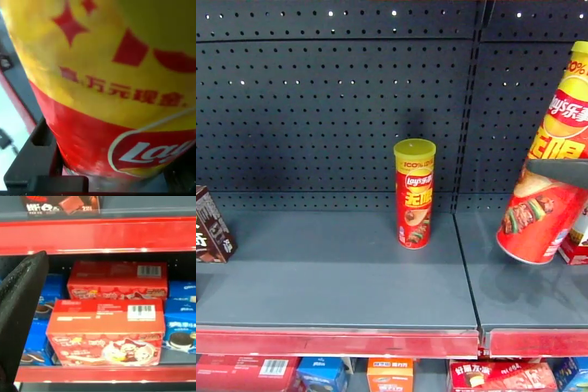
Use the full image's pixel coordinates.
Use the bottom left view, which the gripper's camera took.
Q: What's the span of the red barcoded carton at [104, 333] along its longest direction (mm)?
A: 226 mm
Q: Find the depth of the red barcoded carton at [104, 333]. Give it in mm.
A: 501 mm
